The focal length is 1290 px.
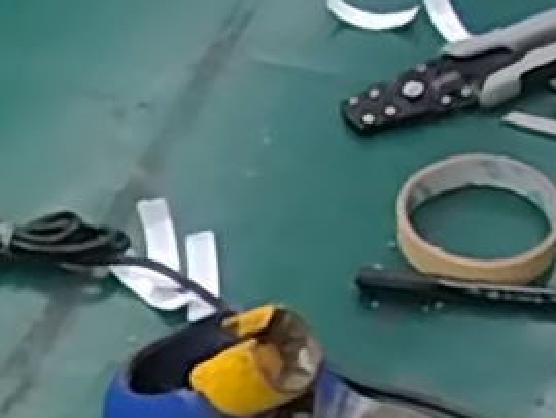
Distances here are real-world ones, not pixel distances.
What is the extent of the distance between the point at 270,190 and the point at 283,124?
0.176 feet

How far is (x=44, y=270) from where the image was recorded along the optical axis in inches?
25.23

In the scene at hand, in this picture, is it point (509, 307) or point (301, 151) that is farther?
point (301, 151)

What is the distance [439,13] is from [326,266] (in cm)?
20.6

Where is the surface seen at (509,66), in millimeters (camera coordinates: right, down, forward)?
(130, -80, 716)

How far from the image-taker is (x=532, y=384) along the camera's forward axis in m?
0.578

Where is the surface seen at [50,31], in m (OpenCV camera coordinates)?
(-0.134, -0.104, 0.766)

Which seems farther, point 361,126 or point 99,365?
point 361,126

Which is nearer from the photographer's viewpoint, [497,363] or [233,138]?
[497,363]

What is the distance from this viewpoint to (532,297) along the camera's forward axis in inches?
23.90

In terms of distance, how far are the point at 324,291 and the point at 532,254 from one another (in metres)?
0.103

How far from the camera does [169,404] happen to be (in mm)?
507

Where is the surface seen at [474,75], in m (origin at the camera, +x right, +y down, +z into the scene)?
(0.112, -0.076, 0.725)

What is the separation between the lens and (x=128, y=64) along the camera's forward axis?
0.772m

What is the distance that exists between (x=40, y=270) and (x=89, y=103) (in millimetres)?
116

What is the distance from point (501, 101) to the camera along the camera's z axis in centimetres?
71.2

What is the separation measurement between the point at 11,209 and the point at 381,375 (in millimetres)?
224

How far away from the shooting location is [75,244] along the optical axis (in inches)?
25.25

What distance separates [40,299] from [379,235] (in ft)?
0.558

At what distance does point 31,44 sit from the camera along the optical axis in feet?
2.434

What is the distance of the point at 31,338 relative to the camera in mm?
616
